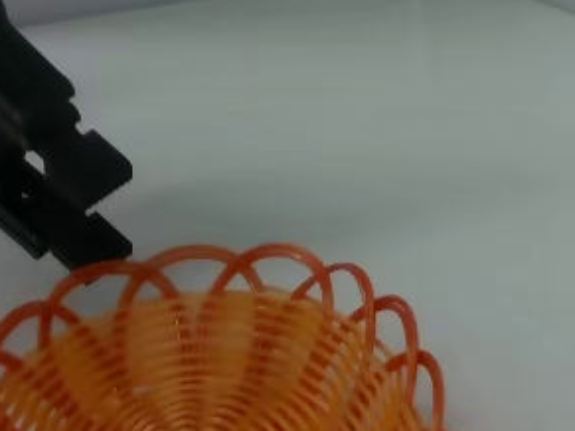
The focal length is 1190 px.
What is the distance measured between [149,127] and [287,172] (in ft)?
0.351

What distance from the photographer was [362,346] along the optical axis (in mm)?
344

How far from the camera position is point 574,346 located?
386mm

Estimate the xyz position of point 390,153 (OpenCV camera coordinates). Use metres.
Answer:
(0.048, -0.029, 0.559)

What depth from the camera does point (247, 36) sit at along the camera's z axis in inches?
30.99

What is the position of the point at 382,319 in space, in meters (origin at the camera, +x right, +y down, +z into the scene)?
(0.033, 0.036, 0.413)

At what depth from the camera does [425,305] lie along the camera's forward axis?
1.379 feet

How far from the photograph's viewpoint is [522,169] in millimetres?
528

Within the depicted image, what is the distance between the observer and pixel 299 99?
648 mm

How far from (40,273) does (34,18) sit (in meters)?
0.440

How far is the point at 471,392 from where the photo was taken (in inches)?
14.48

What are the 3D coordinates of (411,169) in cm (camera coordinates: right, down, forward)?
(5.6, -2.1, 53.9)

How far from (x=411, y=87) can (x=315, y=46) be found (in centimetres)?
11.4

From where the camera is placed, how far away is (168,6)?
2.918 ft

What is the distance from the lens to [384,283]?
437mm
